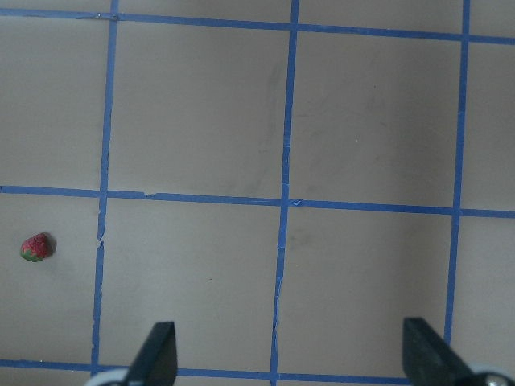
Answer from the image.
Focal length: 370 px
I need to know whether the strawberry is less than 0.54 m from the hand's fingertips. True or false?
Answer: true
